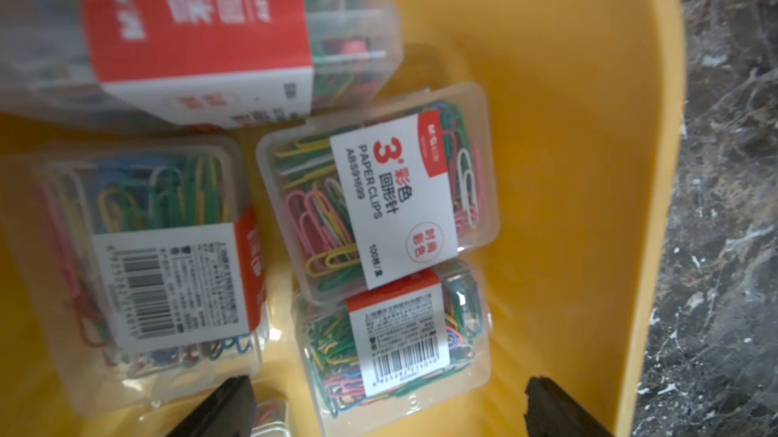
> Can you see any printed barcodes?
Yes, there are barcodes
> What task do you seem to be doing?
I seem to be reaching into a yellow bin to pick up or place a small box of paper clips.
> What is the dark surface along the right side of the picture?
A marble-patterned surface
> In the gripper frame, how far must I translate up or down so I'm aligned with the storage box at x=618, y=190?
Up: 6.0 cm.
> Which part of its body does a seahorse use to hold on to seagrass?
A seahorse holds on to seagrass with its curling tail.
> How far is the storage box at x=618, y=190 laterally from where the fingertips are?
Right: 5.5 cm.
